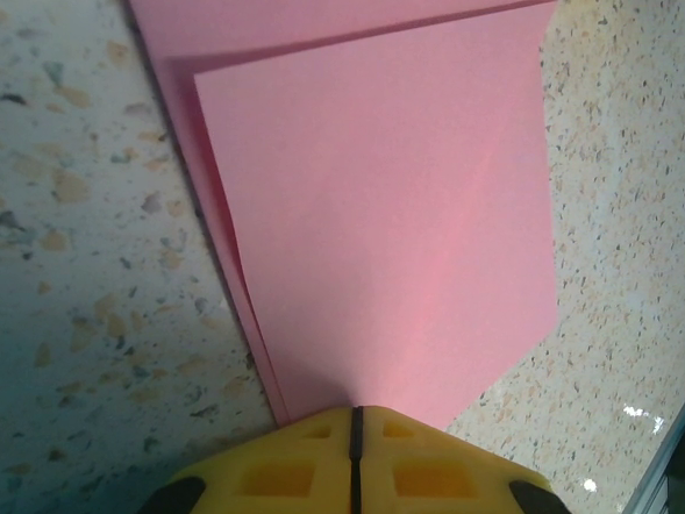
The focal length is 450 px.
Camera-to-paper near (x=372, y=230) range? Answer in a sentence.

In this image, the depth of the paper near (x=372, y=230) is roughly 8.9 cm.

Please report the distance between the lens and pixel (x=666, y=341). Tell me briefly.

The range from the camera to pixel (x=666, y=341) is 21.5 cm.

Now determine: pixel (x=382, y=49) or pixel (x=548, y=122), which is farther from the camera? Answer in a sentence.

Between pixel (x=382, y=49) and pixel (x=548, y=122), the more distant from the lens is pixel (x=548, y=122).

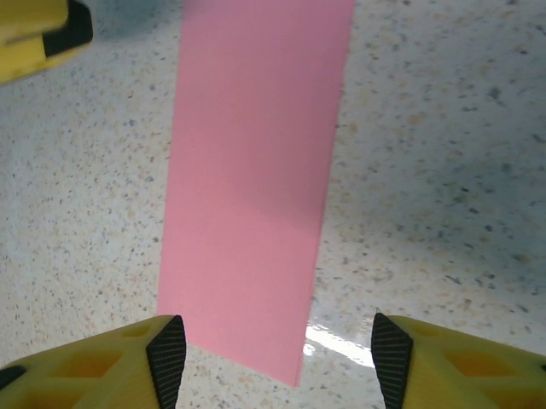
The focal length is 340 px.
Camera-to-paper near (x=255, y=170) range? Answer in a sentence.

In this image, the depth of the paper near (x=255, y=170) is roughly 16.5 cm.

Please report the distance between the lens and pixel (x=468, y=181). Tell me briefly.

The range from the camera to pixel (x=468, y=181) is 12.1 cm.

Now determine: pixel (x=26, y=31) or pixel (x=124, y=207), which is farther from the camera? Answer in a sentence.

Between pixel (x=26, y=31) and pixel (x=124, y=207), the more distant from the lens is pixel (x=124, y=207).

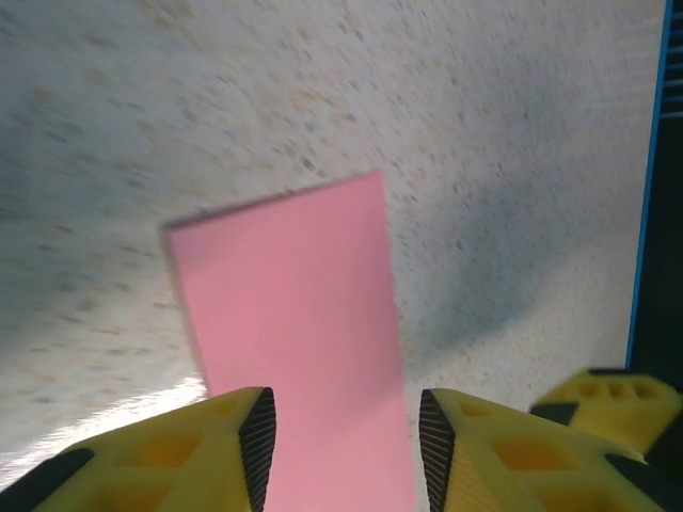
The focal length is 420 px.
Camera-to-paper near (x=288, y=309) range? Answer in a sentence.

In this image, the depth of the paper near (x=288, y=309) is roughly 15.6 cm.

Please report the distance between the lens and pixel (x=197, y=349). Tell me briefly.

The range from the camera to pixel (x=197, y=349) is 13.4 cm.

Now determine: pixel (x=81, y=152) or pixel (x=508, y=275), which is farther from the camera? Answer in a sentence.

Between pixel (x=81, y=152) and pixel (x=508, y=275), the more distant from the lens is pixel (x=508, y=275).

